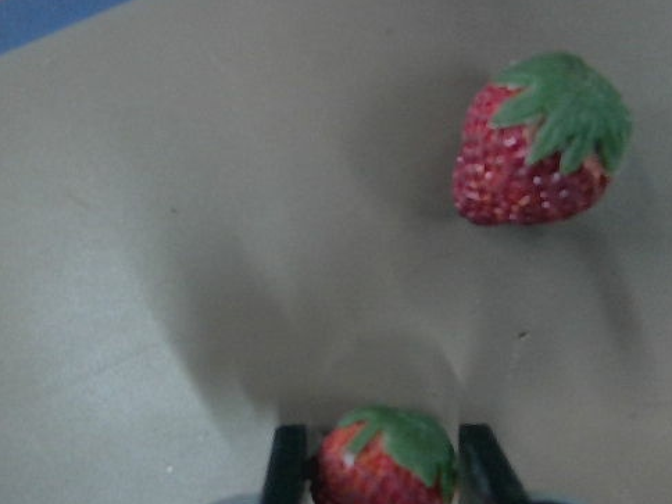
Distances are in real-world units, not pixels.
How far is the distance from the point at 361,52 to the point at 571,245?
68mm

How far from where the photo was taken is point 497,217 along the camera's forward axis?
13.3cm

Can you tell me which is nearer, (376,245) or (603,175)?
(603,175)

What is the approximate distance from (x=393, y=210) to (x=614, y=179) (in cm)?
5.4

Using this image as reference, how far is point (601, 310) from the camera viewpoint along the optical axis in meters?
0.159

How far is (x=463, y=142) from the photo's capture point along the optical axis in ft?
0.437

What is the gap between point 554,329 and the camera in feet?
0.521

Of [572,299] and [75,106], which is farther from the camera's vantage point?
[572,299]

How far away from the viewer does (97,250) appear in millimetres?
143

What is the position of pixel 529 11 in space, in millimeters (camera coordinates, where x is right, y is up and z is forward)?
(44, 54, 143)

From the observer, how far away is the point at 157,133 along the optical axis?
140mm

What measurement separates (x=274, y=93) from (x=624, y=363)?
0.109 meters

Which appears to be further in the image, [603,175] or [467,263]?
[467,263]

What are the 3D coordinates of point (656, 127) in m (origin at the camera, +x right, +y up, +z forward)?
(0.076, 0.030, 0.151)

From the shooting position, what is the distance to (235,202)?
0.145 m

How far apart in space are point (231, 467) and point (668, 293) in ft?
0.380

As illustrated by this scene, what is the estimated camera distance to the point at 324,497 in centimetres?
13.9

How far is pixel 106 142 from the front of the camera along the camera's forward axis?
139 mm

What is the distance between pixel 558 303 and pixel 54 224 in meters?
0.119

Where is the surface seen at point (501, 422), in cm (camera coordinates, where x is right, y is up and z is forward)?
(4.1, -4.3, 16.2)

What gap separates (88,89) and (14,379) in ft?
0.223
